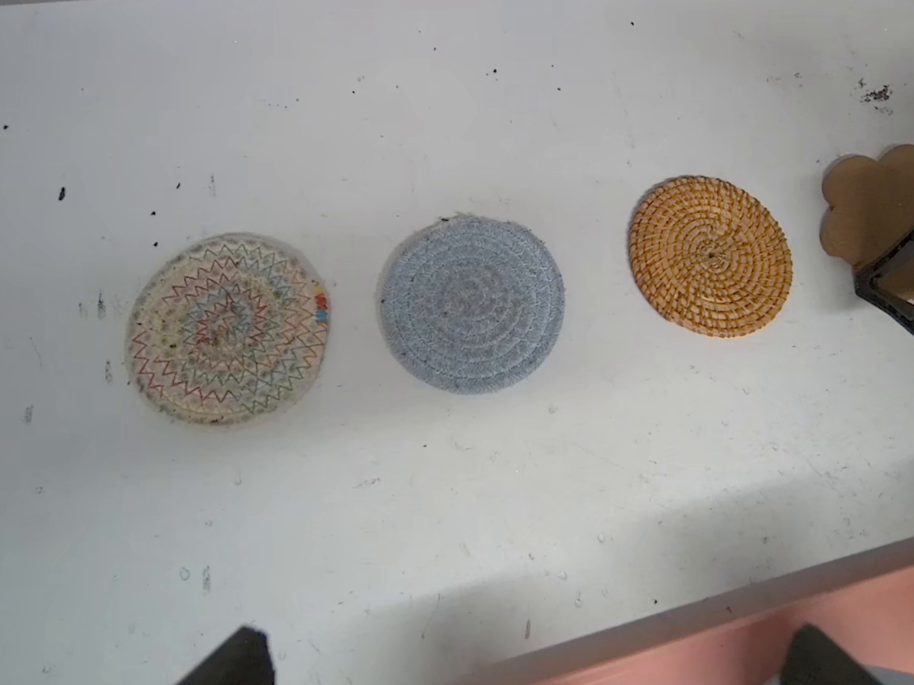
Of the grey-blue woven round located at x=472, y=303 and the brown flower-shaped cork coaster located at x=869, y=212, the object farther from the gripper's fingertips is the brown flower-shaped cork coaster.
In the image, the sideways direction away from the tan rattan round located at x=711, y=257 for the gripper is left.
